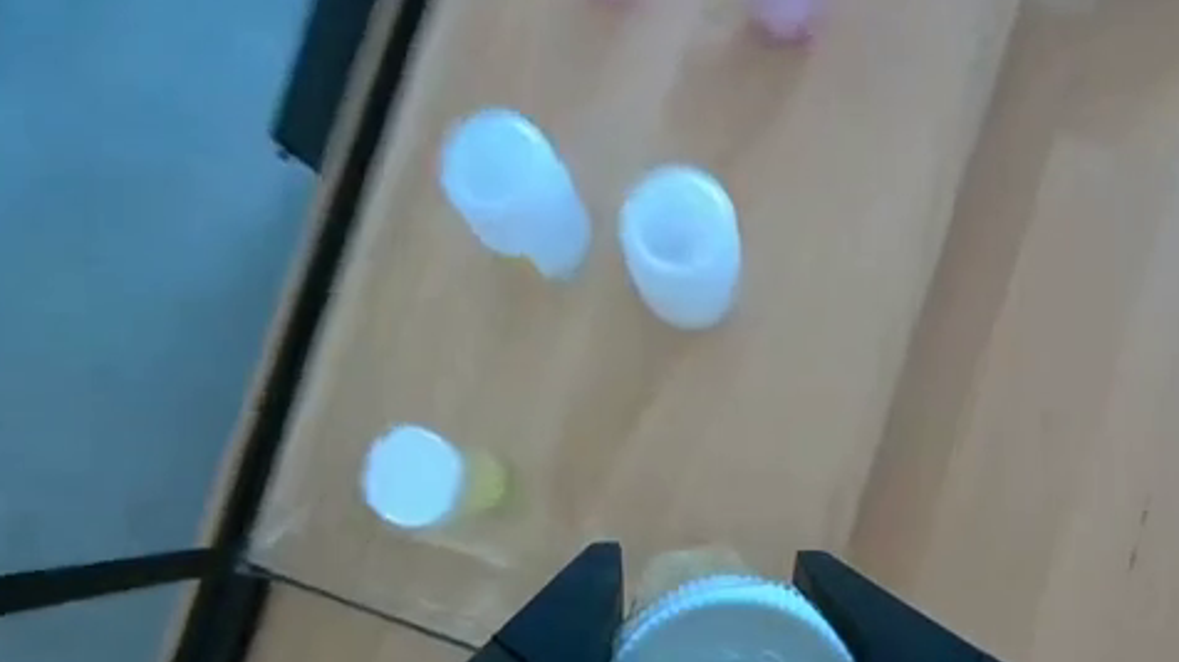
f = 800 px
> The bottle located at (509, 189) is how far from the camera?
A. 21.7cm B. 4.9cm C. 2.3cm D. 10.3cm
A. 21.7cm
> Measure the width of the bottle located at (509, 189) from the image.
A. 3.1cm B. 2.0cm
A. 3.1cm
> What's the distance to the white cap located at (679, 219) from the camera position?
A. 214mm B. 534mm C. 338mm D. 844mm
A. 214mm
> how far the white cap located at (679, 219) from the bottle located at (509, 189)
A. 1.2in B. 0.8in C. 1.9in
C. 1.9in
